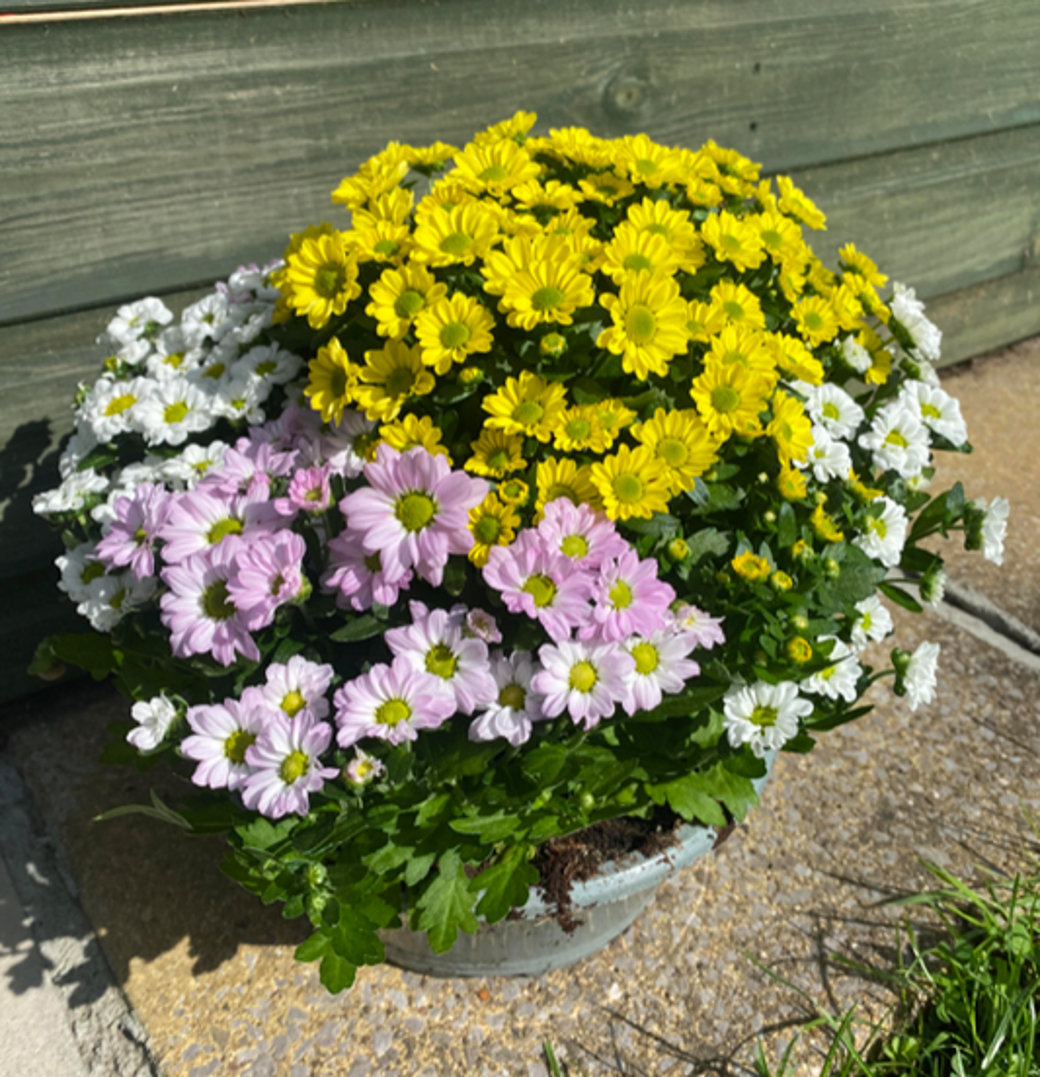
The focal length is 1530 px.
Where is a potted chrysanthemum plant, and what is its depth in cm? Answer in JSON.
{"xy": [504, 519], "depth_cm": 59.8}
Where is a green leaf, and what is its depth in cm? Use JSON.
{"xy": [445, 904], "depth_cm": 63.2}
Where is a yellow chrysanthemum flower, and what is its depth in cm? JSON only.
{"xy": [646, 324], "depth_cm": 60.7}
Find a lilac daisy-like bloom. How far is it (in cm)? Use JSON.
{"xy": [414, 512], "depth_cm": 58.6}
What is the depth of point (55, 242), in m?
0.781
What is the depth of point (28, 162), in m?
0.754
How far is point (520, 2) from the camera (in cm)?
87.6
